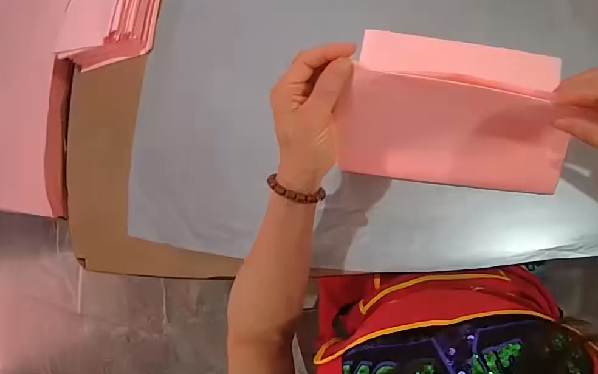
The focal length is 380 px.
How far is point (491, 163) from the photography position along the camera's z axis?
36.5cm

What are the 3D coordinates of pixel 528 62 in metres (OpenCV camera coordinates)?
(0.258, -0.140, 0.350)

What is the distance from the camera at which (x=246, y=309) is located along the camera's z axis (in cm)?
34.2

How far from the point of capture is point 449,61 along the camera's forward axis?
37.6 centimetres

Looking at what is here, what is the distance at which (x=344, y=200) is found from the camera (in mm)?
442

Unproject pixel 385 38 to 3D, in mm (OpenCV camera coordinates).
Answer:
(102, -184, 431)

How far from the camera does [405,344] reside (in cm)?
25.2

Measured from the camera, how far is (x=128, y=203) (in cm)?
54.8

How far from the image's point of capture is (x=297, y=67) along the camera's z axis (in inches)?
11.31

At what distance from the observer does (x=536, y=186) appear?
14.26 inches

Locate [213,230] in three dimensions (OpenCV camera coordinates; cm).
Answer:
(-12.0, 6.0, 50.5)

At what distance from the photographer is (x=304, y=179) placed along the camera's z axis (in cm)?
32.1
